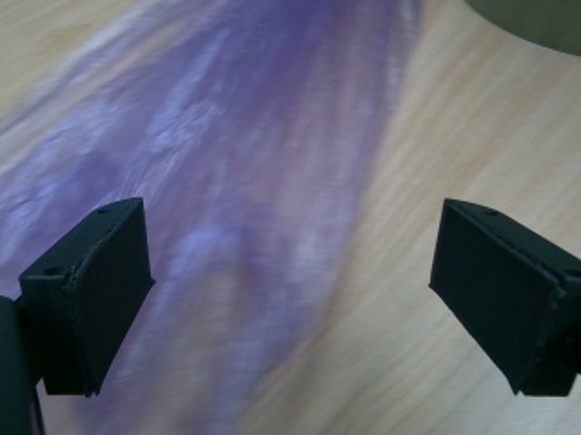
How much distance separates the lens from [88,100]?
202 mm

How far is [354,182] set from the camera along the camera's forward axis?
0.16 metres

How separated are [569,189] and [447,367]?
0.09m

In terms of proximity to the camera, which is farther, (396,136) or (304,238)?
(396,136)

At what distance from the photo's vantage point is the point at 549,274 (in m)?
0.07

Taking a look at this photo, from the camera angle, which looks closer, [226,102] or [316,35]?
[226,102]

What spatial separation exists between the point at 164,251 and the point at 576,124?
176mm

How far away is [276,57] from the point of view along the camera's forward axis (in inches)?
8.26

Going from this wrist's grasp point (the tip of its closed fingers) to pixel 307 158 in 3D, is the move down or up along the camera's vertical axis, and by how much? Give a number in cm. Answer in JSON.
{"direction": "up", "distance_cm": 3.3}

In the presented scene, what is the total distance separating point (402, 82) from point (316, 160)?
0.06 metres

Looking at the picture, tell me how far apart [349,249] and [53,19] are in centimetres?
25.4

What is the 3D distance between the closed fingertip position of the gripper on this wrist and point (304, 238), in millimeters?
37

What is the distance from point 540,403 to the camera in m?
0.12

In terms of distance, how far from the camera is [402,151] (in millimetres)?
169

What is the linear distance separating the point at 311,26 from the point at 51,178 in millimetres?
159

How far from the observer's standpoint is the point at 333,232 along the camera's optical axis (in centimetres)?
15.1

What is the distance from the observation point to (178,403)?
121 millimetres

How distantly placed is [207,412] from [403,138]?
0.430 feet

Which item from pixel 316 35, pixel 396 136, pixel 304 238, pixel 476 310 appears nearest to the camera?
pixel 476 310

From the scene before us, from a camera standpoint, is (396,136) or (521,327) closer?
(521,327)

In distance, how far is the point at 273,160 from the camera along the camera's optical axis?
0.17m

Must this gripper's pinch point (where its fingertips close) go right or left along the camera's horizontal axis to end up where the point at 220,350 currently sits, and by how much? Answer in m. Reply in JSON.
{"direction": "left", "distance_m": 0.024}

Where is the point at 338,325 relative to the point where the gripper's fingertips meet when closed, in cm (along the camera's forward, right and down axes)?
(1.8, 1.5, 2.8)

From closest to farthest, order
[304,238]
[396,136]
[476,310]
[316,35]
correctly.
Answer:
[476,310], [304,238], [396,136], [316,35]

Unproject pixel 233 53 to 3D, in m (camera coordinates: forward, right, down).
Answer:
(0.215, -0.032, -0.090)

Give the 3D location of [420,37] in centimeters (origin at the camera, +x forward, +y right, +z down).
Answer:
(21.0, 6.7, -9.4)

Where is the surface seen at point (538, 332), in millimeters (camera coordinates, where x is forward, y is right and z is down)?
(72, 44, 20)
